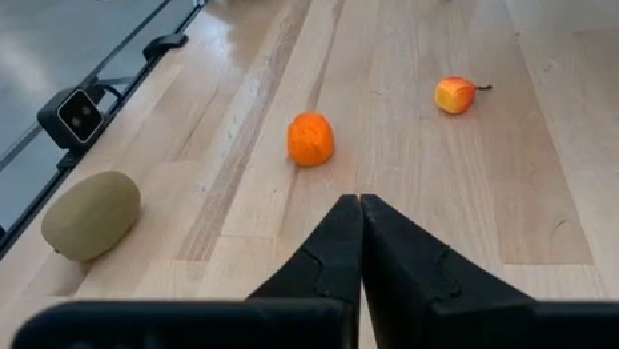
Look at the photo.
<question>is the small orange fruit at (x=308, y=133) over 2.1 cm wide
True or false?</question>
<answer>True</answer>
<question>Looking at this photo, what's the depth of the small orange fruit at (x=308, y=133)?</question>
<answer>33.0 cm</answer>
